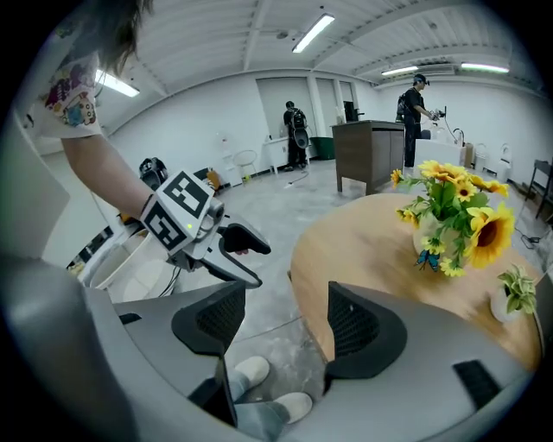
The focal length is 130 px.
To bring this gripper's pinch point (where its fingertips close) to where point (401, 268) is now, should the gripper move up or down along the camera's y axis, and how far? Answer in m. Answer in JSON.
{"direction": "down", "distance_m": 0.030}

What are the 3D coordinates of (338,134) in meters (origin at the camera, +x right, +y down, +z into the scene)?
(0.543, -0.860, 1.104)

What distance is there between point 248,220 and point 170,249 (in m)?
1.304

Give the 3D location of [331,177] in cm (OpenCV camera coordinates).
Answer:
(78.8, -71.2, 202.7)

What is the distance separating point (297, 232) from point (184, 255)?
0.937 m

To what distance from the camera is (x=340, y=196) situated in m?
1.401

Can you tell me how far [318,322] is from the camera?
0.147 metres

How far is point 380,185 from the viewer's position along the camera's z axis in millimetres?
1123

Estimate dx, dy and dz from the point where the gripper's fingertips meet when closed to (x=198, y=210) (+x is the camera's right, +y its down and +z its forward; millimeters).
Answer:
(-95, -65, 33)

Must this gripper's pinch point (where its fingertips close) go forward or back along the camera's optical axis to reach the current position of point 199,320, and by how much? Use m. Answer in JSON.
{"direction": "back", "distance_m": 0.062}

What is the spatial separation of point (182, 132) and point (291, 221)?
3401 mm

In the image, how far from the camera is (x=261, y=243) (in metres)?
0.237

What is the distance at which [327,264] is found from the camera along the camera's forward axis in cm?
22.4

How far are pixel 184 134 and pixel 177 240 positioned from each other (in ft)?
12.281

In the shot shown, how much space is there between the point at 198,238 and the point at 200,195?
0.182 feet

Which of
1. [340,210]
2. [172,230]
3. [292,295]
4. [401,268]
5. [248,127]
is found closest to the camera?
[172,230]

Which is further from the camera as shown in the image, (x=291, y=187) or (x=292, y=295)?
(x=291, y=187)

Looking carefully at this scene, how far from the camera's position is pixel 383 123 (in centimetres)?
81.3

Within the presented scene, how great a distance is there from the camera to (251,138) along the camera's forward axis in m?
2.903

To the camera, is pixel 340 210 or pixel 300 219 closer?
pixel 340 210

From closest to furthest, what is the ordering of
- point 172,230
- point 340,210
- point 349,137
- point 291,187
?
point 172,230
point 340,210
point 349,137
point 291,187

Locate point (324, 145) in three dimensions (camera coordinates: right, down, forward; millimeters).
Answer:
(1085, -1999, 3111)

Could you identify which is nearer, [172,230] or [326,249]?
[172,230]

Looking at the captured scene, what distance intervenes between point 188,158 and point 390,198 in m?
3.731

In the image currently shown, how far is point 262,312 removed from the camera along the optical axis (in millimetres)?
568

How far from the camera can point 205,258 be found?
14.9 cm

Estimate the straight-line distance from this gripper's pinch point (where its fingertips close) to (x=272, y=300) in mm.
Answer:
627
